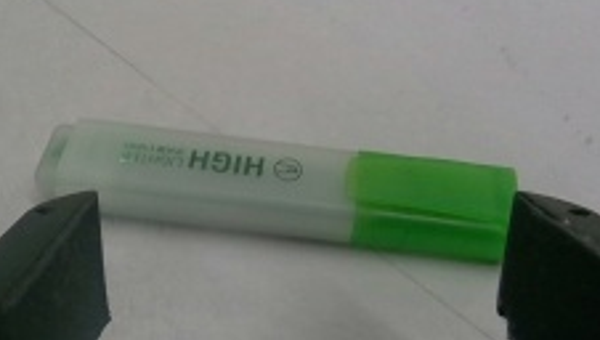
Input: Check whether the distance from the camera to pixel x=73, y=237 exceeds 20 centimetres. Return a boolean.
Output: false
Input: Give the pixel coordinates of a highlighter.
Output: x=274, y=189
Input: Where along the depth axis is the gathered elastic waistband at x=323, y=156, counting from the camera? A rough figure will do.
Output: I don't see a gathered elastic waistband.
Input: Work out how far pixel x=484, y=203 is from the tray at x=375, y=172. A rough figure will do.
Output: I can't tell, because I don't see any tray.
